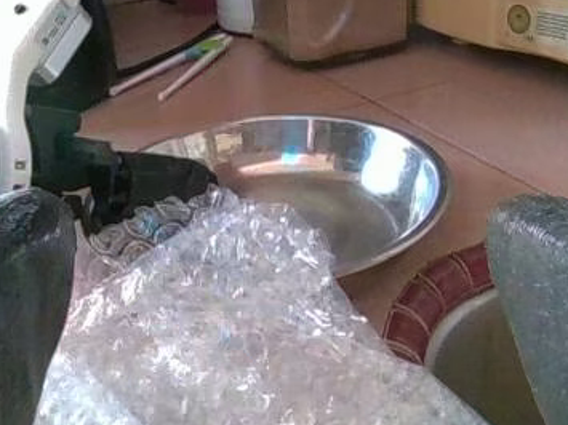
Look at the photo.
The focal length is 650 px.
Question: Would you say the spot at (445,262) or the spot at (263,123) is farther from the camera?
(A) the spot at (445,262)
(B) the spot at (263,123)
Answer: (B) the spot at (263,123)

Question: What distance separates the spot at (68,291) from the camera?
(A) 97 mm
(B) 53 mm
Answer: (A) 97 mm

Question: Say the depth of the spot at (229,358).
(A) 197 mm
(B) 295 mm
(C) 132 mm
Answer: (A) 197 mm

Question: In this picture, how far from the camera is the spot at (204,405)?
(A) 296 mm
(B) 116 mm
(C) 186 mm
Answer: (C) 186 mm

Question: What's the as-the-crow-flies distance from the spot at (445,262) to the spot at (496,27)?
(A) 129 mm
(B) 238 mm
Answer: (B) 238 mm

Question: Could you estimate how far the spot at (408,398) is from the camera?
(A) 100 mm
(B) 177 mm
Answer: (B) 177 mm

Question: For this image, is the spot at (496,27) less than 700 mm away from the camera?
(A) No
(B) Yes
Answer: (B) Yes

